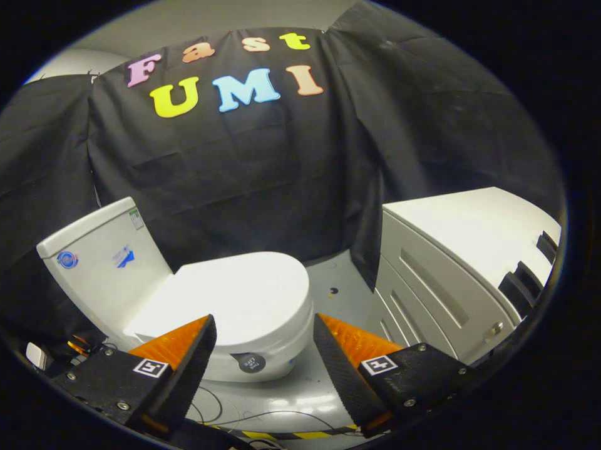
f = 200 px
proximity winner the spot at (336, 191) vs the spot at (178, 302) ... the spot at (178, 302)
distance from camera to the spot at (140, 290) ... 418 mm
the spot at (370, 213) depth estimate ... 1085 mm
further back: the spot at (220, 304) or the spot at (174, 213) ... the spot at (174, 213)
